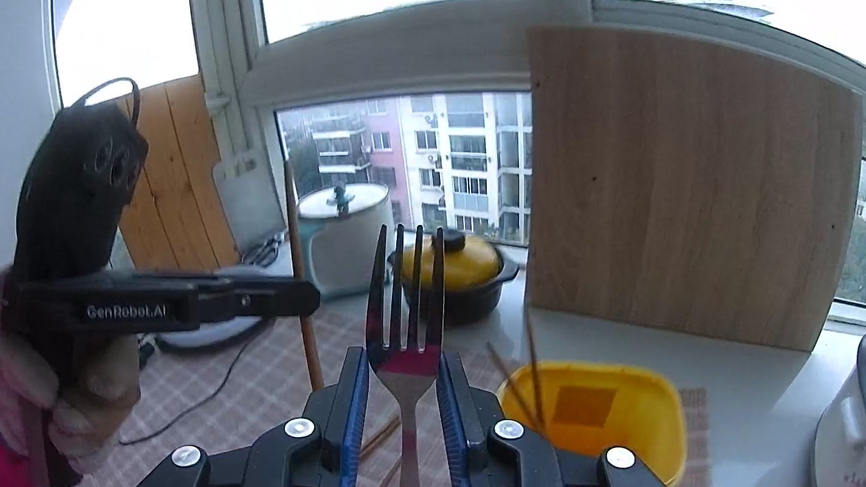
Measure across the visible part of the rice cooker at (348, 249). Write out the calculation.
Real size ~ 18.8 cm
Edge pixels: (339, 186), (355, 293)
Size in the image = sqrt((355 - 339)**2 + (293 - 186)**2) = 108 px
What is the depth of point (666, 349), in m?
0.417
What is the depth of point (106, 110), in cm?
12.0
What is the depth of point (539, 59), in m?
0.421
